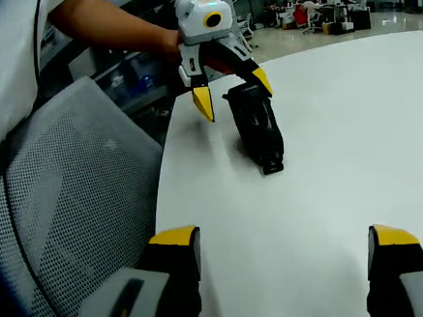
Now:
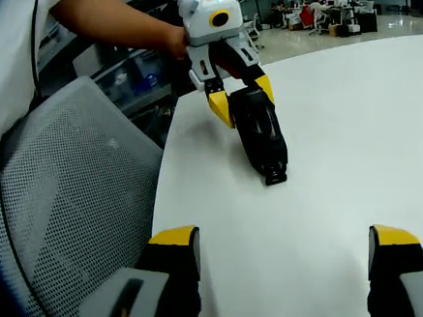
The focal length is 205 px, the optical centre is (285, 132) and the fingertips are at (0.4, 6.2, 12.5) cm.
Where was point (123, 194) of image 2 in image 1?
[125, 191]
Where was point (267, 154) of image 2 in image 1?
[264, 145]
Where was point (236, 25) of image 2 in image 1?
[228, 26]
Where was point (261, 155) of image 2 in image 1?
[258, 146]
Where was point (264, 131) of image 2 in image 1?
[261, 124]
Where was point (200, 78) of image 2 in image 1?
[188, 74]
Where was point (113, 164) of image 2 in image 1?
[115, 163]
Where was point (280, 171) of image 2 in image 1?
[277, 160]
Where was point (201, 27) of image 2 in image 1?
[196, 27]
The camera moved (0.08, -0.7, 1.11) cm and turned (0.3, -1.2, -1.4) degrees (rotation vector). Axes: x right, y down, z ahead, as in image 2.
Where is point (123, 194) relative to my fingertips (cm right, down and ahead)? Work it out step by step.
In image 1: (125, 191)
Lens distortion: too large to triangulate
Estimated depth ≈ 19.5 cm
Right of the camera ≈ -21.0 cm
Down from the camera ≈ 8.1 cm
Offset = (right, down, depth) - fingertips = (-21.0, 8.1, 19.5) - (0.4, 6.2, 12.5) = (-21.4, 1.9, 7.0) cm
Is that point where the fingertips would close? no
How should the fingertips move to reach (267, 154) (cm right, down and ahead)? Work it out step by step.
In image 1: (264, 145)
Lens distortion: small
Without the rotation = (264, 145) rotated by (-0.3, 1.2, 1.4) degrees = (268, 146)
Disparity in y = 146 - 154 = -8 px, too small to triangulate
Estimated depth ≈ 21.5 cm
Right of the camera = (x - centre x) × depth / focal length = (267 - 285) × 21.5 / 205 = -1.9 cm
Down from the camera = (y - centre y) × depth / focal length = (154 - 132) × 21.5 / 205 = 2.3 cm
Offset = (right, down, depth) - fingertips = (-1.9, 2.3, 21.5) - (0.4, 6.2, 12.5) = (-2.3, -3.9, 9.0) cm
Is that point where the fingertips would close? no
